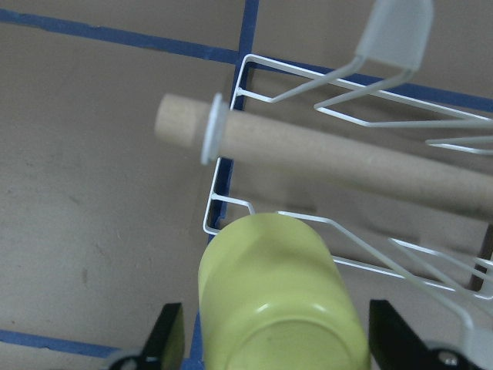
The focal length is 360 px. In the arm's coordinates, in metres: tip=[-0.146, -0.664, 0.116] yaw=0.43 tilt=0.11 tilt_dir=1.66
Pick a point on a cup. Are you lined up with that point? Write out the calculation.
Cup: pixel (277, 286)
Going straight down, the gripper lands at: (274, 314)
Offset right in the picture ~ -0.003 m
Offset up in the picture ~ 0.023 m
Picture right, in the arm's axes = (cos(yaw), sin(yaw)) = (cos(0.43), sin(0.43)) = (0.909, 0.417)
Picture up, in the arm's axes = (-sin(yaw), cos(yaw)) = (-0.417, 0.909)
Move = offset right * picture right + offset up * picture up = -0.003 * (0.909, 0.417) + 0.023 * (-0.417, 0.909) = (-0.012, 0.020) m
Target = tip + move = (-0.146, -0.664) + (-0.012, 0.020) = (-0.158, -0.644) m
Length of the move = sqrt((-0.012)**2 + 0.020**2) = 0.023 m
Lined up (within 0.02 m)? 0.023 >= 0.02, so no
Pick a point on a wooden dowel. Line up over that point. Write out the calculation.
Wooden dowel: pixel (347, 162)
Going straight down, the gripper lands at: (274, 314)
Offset right in the picture ~ 0.015 m
Offset up in the picture ~ 0.064 m
Picture right, in the arm's axes = (cos(yaw), sin(yaw)) = (cos(0.43), sin(0.43)) = (0.909, 0.417)
Picture up, in the arm's axes = (-sin(yaw), cos(yaw)) = (-0.417, 0.909)
Move = offset right * picture right + offset up * picture up = 0.015 * (0.909, 0.417) + 0.064 * (-0.417, 0.909) = (-0.013, 0.064) m
Target = tip + move = (-0.146, -0.664) + (-0.013, 0.064) = (-0.159, -0.600) m
Length of the move = sqrt((-0.013)**2 + 0.064**2) = 0.065 m
Lined up before moving (within 0.02 m)? 0.065 >= 0.02, so no
